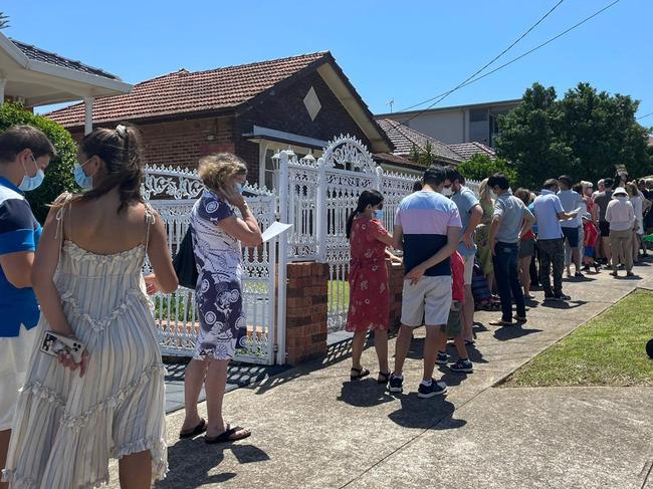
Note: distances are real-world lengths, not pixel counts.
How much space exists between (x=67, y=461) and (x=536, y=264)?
401 inches

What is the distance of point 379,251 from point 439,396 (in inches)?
49.8

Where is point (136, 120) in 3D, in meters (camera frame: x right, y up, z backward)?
(-3.96, 2.57, -13.39)

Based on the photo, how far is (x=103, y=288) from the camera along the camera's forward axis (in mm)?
2580

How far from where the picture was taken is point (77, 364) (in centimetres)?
245

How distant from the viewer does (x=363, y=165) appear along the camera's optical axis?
23.8ft

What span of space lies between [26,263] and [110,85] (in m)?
9.61

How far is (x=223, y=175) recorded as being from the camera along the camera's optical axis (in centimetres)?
398

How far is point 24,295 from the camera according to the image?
298 cm

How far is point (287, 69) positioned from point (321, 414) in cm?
1160

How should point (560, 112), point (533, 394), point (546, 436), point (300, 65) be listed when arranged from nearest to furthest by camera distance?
point (546, 436) < point (533, 394) < point (300, 65) < point (560, 112)

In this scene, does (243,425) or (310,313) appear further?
(310,313)

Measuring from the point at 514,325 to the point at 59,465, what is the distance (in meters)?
5.92

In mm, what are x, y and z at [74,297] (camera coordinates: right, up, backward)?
(-997, -211, -2551)

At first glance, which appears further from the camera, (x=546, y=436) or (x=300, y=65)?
(x=300, y=65)

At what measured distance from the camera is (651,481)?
335 cm

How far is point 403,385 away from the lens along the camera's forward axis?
5.27 metres

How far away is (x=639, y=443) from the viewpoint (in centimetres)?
387

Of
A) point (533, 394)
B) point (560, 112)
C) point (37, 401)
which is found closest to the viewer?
point (37, 401)

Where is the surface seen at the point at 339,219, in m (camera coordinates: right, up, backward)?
(0.13, 0.27, -6.84)

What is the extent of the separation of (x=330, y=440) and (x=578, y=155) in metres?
25.6

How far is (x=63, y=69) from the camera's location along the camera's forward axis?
10727mm

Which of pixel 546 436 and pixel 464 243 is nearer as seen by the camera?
pixel 546 436
